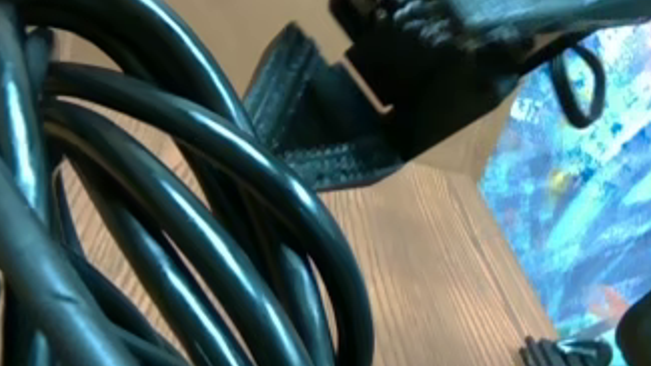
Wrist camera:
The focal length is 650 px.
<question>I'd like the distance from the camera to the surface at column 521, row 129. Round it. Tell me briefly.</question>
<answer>It's 95 centimetres away.</answer>
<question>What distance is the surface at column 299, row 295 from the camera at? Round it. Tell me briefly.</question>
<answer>It's 9 centimetres away.</answer>
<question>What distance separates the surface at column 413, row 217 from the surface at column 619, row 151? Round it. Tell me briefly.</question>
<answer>40 centimetres</answer>
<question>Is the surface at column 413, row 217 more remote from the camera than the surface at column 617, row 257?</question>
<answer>nope</answer>
